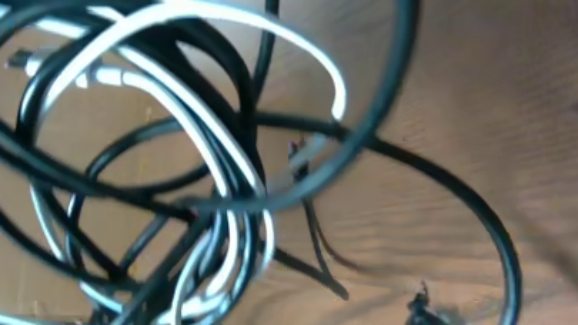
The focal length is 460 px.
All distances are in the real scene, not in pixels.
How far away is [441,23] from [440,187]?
0.095 m

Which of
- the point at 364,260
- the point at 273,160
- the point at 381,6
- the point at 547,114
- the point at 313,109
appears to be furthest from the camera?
the point at 273,160

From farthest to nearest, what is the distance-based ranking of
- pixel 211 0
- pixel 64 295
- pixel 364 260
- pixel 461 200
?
pixel 64 295, pixel 211 0, pixel 364 260, pixel 461 200

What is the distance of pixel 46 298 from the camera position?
2.782ft

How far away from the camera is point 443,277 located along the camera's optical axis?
0.246m

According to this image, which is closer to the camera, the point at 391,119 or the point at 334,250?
the point at 391,119

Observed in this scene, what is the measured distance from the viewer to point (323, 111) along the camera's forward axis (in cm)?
37.6

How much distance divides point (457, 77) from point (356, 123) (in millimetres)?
87

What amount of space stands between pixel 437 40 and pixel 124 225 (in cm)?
82.8

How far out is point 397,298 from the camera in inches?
10.67

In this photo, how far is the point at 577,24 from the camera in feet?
0.687

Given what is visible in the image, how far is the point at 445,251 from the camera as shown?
247mm

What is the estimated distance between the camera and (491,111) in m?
0.239

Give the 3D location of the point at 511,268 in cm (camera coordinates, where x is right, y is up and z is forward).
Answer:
(9.7, -4.7, 21.3)

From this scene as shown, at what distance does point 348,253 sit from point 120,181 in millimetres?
764

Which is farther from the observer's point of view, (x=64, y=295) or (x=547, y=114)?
(x=64, y=295)

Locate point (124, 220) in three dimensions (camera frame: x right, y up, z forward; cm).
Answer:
(-35.2, -12.4, 95.6)

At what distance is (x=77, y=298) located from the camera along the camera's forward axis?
87.8 cm

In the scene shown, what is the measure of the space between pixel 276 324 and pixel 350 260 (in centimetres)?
11.6

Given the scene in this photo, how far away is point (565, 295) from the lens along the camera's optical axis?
192 mm

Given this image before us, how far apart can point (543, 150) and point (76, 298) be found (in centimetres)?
89.8

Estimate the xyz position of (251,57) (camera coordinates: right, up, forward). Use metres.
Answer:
(-0.043, 0.117, 0.526)
